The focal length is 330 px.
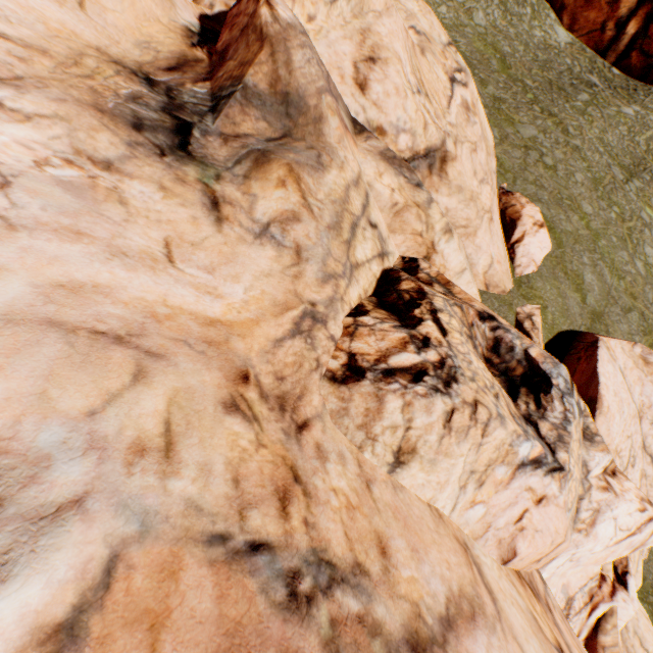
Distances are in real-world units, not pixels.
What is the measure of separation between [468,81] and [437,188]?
5.38 metres

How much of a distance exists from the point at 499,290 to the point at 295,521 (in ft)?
36.2

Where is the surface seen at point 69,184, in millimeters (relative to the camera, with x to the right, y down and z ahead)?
(-3044, -1688, 3873)

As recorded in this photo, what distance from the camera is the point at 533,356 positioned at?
625cm

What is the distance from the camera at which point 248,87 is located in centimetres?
607

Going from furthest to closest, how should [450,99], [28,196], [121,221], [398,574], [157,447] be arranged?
[450,99] > [121,221] > [28,196] > [398,574] > [157,447]

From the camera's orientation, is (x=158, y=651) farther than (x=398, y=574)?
No

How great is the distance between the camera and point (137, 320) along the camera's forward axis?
3.30m

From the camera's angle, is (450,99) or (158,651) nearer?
(158,651)

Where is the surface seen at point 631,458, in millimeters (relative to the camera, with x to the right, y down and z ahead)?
(10385, 4505, 11133)

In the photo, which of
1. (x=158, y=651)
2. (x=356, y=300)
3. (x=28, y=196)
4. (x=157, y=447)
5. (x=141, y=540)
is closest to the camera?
(x=158, y=651)

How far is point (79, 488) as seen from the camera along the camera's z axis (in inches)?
82.2

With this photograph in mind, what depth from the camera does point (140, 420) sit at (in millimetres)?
2660

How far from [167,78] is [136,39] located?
3.94 ft

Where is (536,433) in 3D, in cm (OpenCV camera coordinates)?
(340, 173, 530)

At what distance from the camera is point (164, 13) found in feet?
23.1

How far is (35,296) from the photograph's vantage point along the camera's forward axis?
2.75 m

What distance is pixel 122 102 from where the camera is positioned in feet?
16.9

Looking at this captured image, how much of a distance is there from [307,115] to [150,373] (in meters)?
6.01

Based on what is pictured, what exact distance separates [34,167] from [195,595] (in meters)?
4.56

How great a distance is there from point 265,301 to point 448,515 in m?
3.81

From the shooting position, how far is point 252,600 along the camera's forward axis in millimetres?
2135

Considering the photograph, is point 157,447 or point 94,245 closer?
point 157,447
